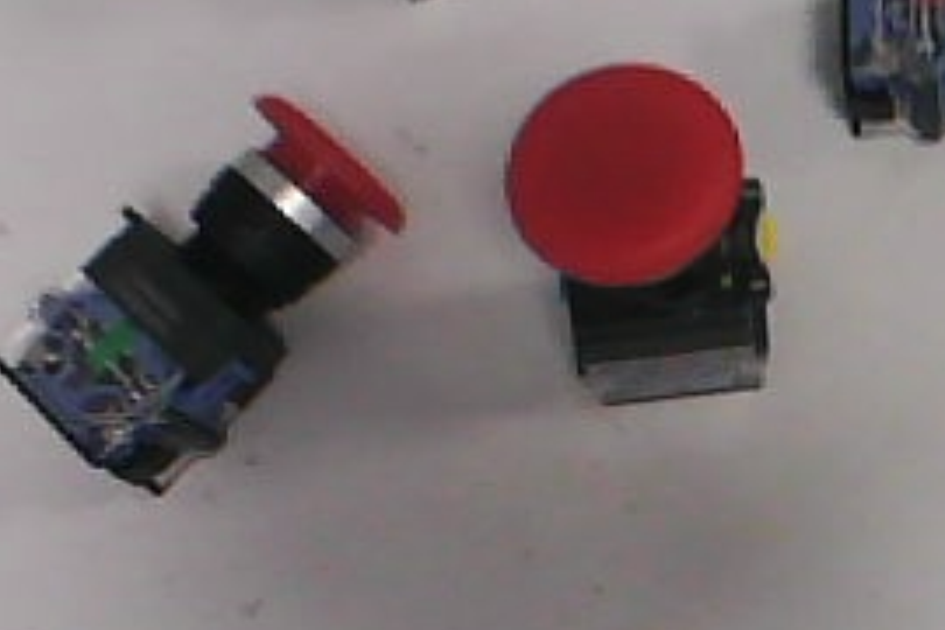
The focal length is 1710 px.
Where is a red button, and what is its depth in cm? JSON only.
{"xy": [631, 155], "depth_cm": 27.4}
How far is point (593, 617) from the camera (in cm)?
32.7
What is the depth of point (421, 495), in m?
0.337
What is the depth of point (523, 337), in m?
0.344
